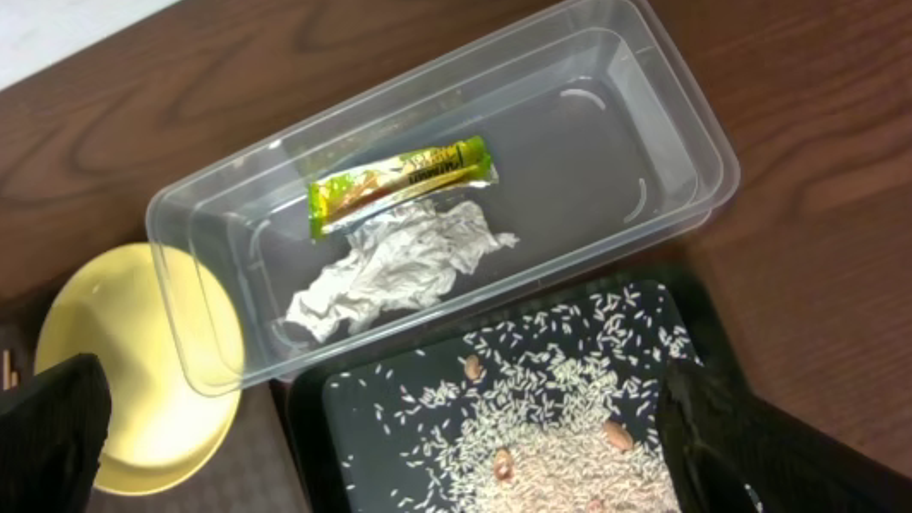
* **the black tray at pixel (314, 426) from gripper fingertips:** 13.1 inches
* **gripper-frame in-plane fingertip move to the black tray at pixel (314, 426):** left 1.8 inches, down 9.5 inches
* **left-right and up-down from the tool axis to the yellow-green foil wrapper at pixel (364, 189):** left 0.4 inches, down 3.3 inches
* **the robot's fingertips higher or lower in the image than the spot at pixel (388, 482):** higher
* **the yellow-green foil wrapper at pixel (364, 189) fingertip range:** 11.9 inches
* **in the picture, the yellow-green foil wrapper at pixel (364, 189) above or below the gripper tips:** above
